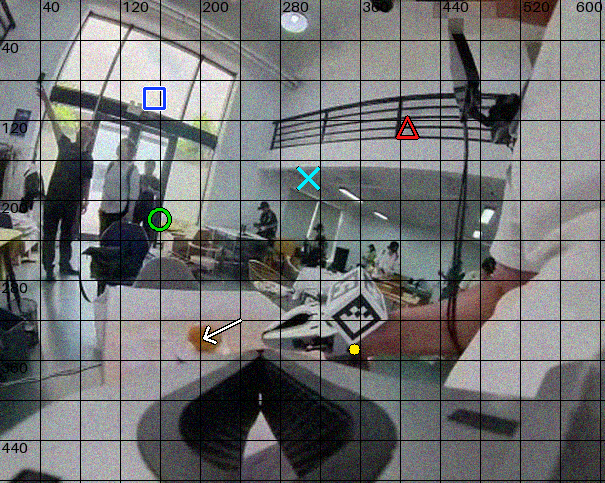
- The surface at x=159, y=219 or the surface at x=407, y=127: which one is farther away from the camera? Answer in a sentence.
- The surface at x=159, y=219 sits farther back.
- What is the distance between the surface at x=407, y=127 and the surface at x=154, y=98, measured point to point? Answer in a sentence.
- It's about 4.60 meters.
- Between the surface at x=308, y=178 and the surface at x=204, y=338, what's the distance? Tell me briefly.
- Close to 5.96 meters.
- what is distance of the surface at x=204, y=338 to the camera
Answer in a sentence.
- I'd say 0.48 meters.
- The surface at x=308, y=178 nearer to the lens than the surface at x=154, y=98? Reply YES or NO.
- NO
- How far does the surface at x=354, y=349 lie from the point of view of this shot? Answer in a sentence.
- It's roughly 0.30 meters from the lens.
